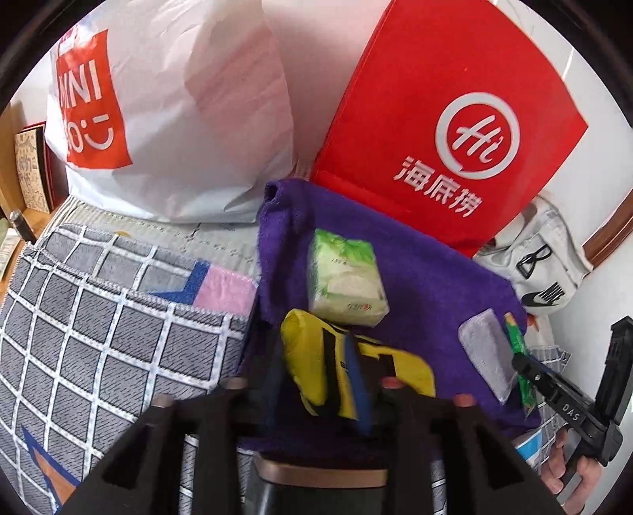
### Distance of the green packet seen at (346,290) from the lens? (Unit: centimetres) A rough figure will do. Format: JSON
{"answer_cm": 16}

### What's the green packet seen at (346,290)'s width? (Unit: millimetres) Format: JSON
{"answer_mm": 55}

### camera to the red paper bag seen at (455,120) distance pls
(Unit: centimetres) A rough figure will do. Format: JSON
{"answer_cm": 14}

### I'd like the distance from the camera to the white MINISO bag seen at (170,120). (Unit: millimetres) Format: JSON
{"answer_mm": 87}

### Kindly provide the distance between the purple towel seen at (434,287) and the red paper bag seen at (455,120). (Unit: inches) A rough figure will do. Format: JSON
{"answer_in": 7}

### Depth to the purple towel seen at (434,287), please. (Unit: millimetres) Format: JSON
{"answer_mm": 243}

